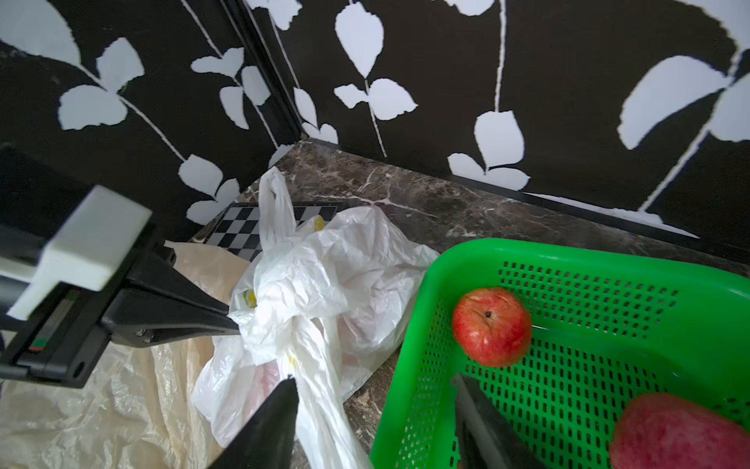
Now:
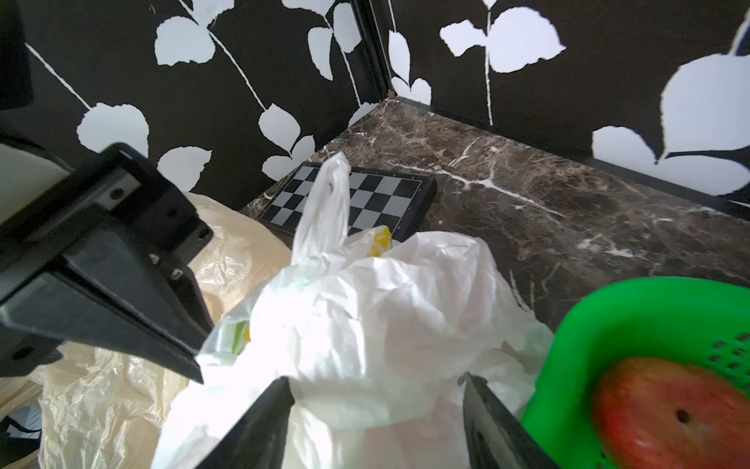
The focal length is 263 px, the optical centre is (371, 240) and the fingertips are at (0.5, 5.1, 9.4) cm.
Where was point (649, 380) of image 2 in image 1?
[472, 299]
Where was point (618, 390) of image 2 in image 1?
[458, 310]
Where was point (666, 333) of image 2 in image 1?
[480, 272]
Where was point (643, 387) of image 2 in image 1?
[469, 305]
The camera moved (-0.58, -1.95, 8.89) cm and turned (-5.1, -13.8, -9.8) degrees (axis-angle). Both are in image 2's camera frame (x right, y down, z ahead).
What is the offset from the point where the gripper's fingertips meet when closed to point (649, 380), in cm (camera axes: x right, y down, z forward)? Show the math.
Same point in image 1: (472, 299)
Lens distortion: small
Corrected for the turn = (472, 299) rotated by (5.1, 13.8, 9.8) degrees = (539, 305)
Parallax in x = 539 − 649 = -110 px
Pixels from centre = 539 − 371 = 168 px
Depth = (focal length × move right − pixels from centre × move ahead) ÷ parallax = (263 × (-0.58) − 168 × 8.89) ÷ (-110) = (-152.54 − 1493.52) ÷ (-110) = -1646.06 ÷ (-110) = 15.0 cm
Right of the camera ≈ 16.0 cm
Down from the camera ≈ 7.4 cm
Offset = (right, down, depth) − fingertips = (16.0, 7.4, 15.0) − (0.5, 5.1, 9.4) = (15.5, 2.3, 5.6) cm
Between the fingers? no
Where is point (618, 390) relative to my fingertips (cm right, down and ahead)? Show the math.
Same point in image 1: (458, 310)
Lens distortion: small
Corrected for the turn = (458, 310) rotated by (5.1, 13.8, 9.8) degrees = (519, 312)
Parallax in x = 519 − 618 = -99 px
Pixels from centre = 519 − 371 = 148 px
Depth = (focal length × move right − pixels from centre × move ahead) ÷ parallax = (263 × (-0.58) − 148 × 8.89) ÷ (-99) = (-152.54 − 1315.72) ÷ (-99) = -1468.26 ÷ (-99) = 14.8 cm
Right of the camera ≈ 14.0 cm
Down from the camera ≈ 7.9 cm
Offset = (right, down, depth) − fingertips = (14.0, 7.9, 14.8) − (0.5, 5.1, 9.4) = (13.5, 2.8, 5.4) cm
Between the fingers? no
